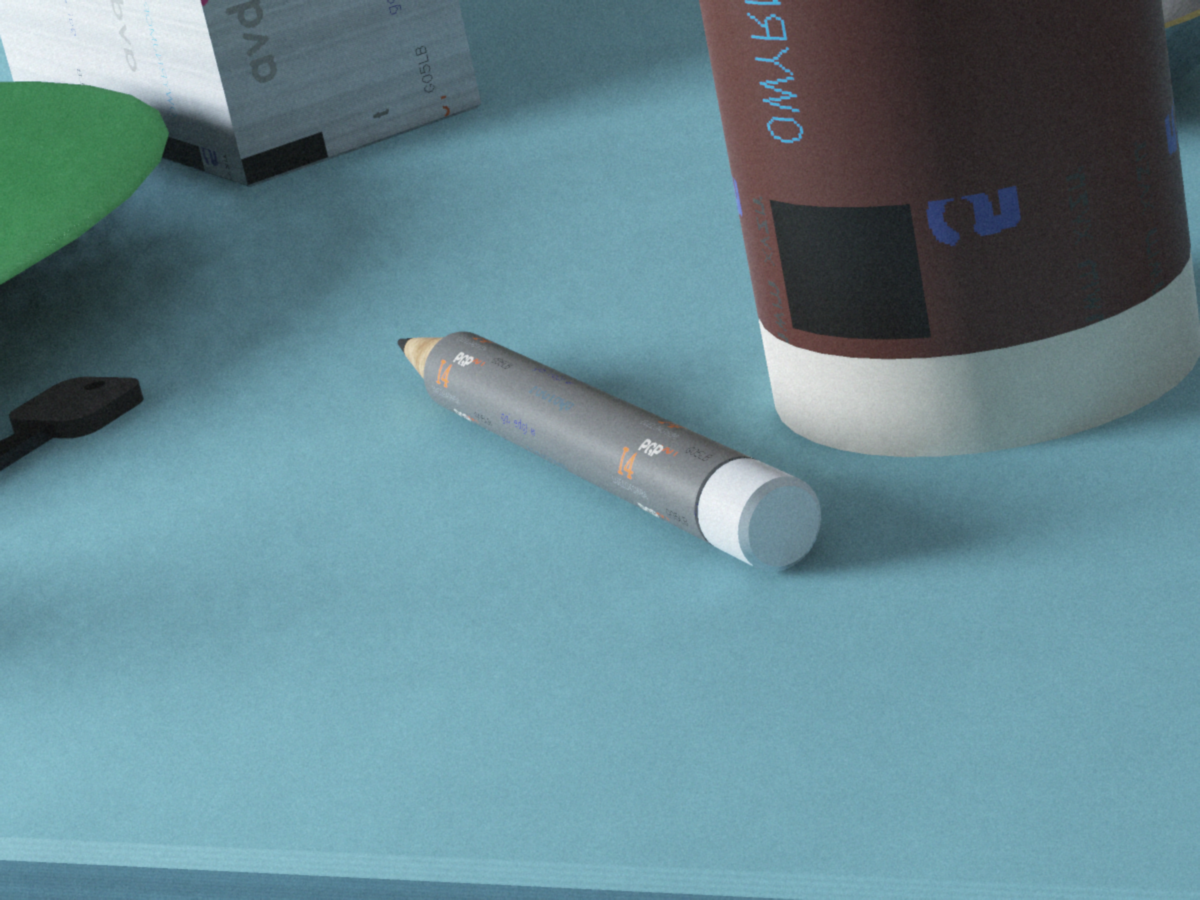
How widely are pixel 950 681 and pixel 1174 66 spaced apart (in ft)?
0.683

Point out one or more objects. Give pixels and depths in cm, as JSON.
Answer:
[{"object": "key", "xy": [68, 413], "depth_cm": 45.3}]

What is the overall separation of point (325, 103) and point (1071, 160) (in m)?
0.266

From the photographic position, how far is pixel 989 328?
362 mm

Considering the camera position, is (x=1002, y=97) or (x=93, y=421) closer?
(x=1002, y=97)

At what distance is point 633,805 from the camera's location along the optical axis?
0.297 meters

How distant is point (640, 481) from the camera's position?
0.363m

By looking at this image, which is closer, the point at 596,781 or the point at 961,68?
the point at 596,781

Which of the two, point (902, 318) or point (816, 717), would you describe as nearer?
point (816, 717)

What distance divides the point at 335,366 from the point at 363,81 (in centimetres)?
15.0

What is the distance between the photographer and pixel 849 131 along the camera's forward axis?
1.166 ft

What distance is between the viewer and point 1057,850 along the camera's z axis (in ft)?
0.890

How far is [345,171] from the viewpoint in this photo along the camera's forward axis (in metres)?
0.580

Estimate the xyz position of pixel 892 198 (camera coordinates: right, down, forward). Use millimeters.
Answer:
(40, -34, 357)

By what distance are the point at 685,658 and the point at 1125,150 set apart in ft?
0.316

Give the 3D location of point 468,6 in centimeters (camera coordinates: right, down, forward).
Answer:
(-3.6, -12.1, 71.6)

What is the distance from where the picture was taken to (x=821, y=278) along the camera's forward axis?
0.369m

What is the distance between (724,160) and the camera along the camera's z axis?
0.529 meters
